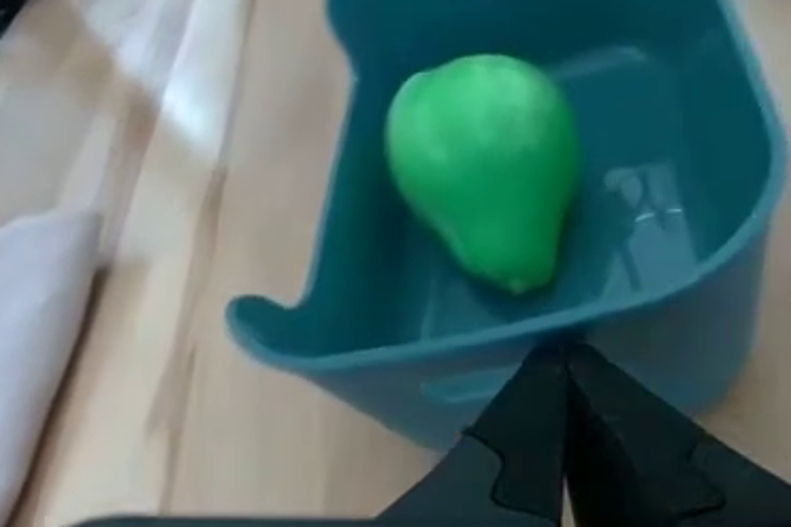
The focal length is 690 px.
Lining my fingers up with the teal tupperware at (395, 293) takes a sideways move of 4 cm left.
In gripper coordinates, the offset from the fingertips to the bright green fruit at (480, 137) is 1 cm left, 2 cm up and 7 cm forward.
